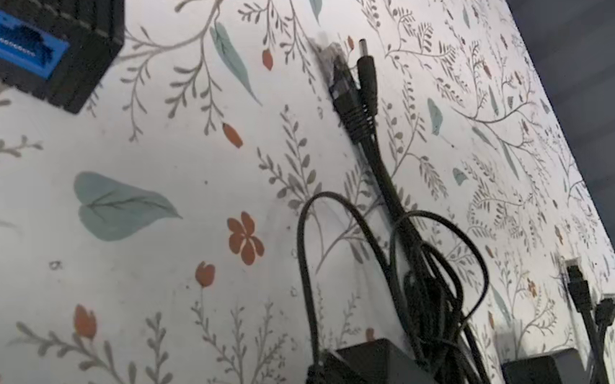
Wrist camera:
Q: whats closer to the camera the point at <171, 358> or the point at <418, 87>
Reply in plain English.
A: The point at <171, 358>.
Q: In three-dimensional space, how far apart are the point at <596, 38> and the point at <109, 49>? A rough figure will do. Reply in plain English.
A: My estimate is 70 cm.
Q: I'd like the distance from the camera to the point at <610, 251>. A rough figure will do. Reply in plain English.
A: Estimated at 64 cm.
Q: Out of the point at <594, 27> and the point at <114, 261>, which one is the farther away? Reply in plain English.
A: The point at <594, 27> lies farther out.
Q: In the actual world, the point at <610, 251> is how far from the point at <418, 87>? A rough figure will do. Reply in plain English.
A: ~43 cm
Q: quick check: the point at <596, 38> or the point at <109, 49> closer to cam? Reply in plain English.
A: That's the point at <109, 49>.
